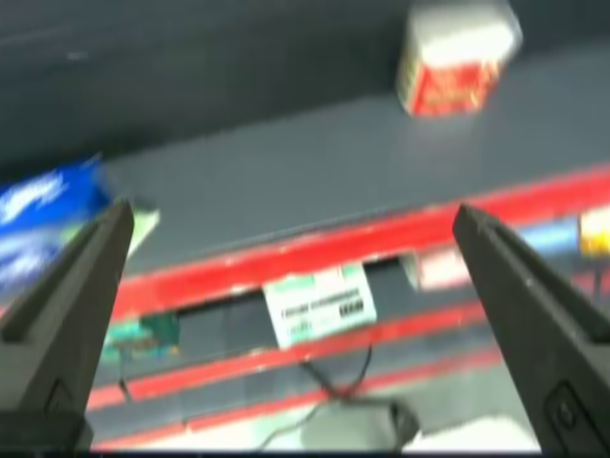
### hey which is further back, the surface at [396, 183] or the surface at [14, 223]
the surface at [396, 183]

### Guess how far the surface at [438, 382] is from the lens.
about 1.135 meters

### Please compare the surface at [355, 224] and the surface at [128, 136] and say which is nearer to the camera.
the surface at [355, 224]

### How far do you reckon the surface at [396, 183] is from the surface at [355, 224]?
about 0.056 meters

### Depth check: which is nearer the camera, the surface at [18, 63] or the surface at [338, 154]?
the surface at [338, 154]

